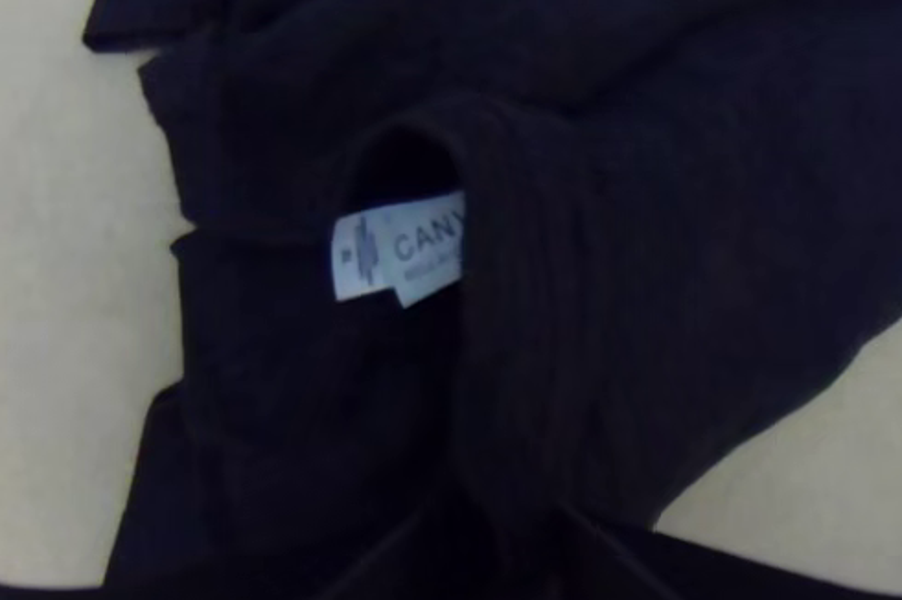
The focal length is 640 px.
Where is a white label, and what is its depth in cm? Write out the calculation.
Location: (400, 240)
Edges: (391, 205), (411, 304)
Size in the image = sqrt((411 - 391)^2 + (304 - 205)^2) = 101 px
True size ≈ 2.0 cm
Distance = focal length * true size / size in the image = 640 * 2.0 / 101 = 12.7 cm
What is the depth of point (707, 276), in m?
0.13
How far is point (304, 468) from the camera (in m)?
0.12
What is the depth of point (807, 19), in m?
0.15
